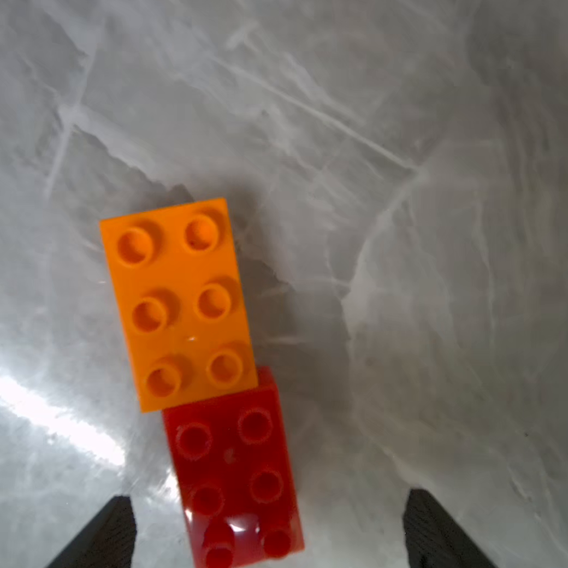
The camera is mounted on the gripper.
| forward distance from the jaw tips along the gripper's pointing direction to the small orange plastic brick seen at (169, 248) | 2.6 centimeters. |
| the small orange plastic brick seen at (169, 248) left/right of gripper | Left. |
| the red block seen at (226, 439) offset from fingertips | 1.0 centimeters to the left, 1.2 centimeters up, 1.3 centimeters forward. |
